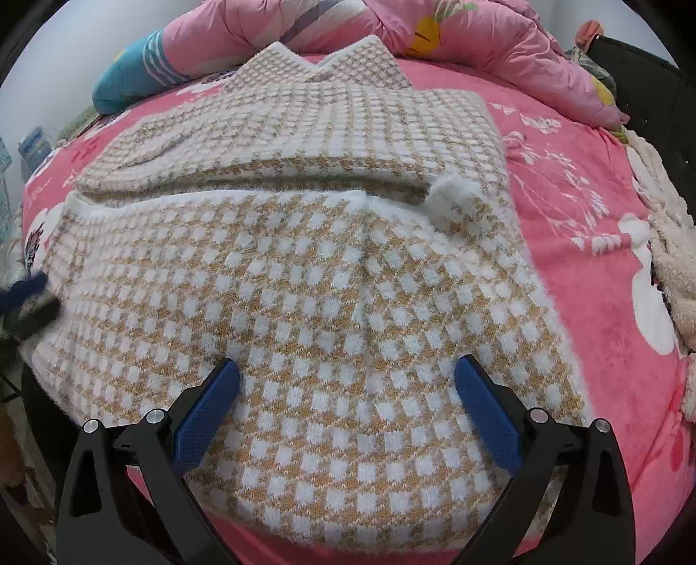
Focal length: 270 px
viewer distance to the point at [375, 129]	6.4 inches
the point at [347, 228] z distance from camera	5.0 inches
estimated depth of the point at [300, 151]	5.4 inches
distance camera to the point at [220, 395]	3.4 inches
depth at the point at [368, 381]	4.0 inches
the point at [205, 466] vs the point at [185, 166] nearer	The point at [205, 466]
